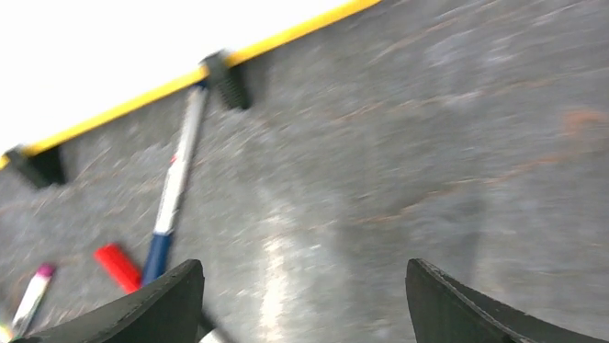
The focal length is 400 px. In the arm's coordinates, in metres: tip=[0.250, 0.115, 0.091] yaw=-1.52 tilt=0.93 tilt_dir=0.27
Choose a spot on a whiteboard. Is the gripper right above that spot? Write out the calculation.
Whiteboard: pixel (37, 63)
Spot straight below the gripper: (347, 253)
Offset right in the picture ≈ -0.167 m
Offset up in the picture ≈ 0.109 m
Picture right, in the arm's axes = (cos(yaw), sin(yaw)) = (cos(-1.52), sin(-1.52)) = (0.051, -0.999)
Picture up, in the arm's axes = (-sin(yaw), cos(yaw)) = (0.999, 0.051)
Move = offset right * picture right + offset up * picture up = -0.167 * (0.051, -0.999) + 0.109 * (0.999, 0.051) = (0.100, 0.172) m
Goal = tip + move = (0.250, 0.115) + (0.100, 0.172) = (0.350, 0.287) m
Length of the move = sqrt(0.100^2 + 0.172^2) = 0.199 m
Lined up (within 0.02 m)? 0.199 >= 0.02, so no
